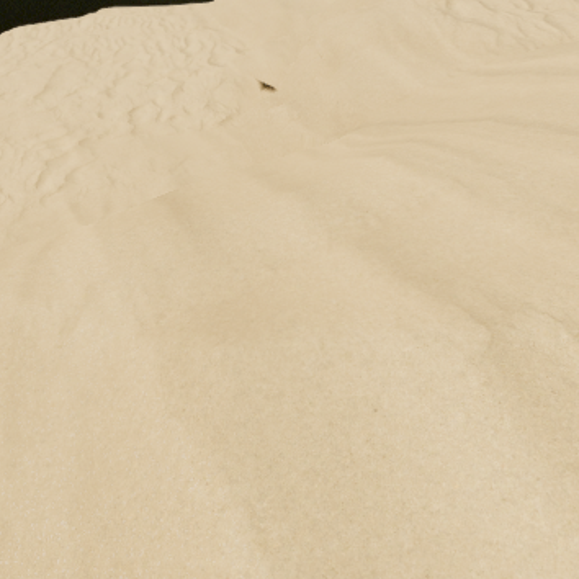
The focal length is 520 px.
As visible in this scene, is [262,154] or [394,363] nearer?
[394,363]

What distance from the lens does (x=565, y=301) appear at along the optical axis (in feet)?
6.76

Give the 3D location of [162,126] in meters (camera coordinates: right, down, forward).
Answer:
(-2.04, -2.62, 7.94)

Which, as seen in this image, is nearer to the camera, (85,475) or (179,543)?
(179,543)

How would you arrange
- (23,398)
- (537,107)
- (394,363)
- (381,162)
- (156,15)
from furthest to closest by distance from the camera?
1. (156,15)
2. (537,107)
3. (381,162)
4. (23,398)
5. (394,363)

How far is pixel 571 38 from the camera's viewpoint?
540 centimetres

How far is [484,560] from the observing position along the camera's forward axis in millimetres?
1678

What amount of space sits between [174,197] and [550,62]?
3.52 metres

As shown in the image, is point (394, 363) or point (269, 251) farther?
point (269, 251)

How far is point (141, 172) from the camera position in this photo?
6626 millimetres

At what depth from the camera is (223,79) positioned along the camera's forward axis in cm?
878

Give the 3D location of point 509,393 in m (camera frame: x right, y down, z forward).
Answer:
(0.71, 0.32, 1.87)

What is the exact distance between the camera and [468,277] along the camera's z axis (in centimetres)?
227

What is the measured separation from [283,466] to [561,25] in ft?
18.8

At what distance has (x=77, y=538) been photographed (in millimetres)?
2098

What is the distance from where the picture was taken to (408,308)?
2.13 metres

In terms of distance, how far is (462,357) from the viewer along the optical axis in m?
1.93

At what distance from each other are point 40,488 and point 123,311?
83 centimetres

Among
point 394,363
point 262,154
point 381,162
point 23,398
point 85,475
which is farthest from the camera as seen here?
point 262,154

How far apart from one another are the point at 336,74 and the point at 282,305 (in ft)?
13.6

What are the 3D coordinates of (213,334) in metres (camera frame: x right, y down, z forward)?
(-0.32, 0.18, 2.20)

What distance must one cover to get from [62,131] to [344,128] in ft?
15.9

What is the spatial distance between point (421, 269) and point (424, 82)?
3644mm
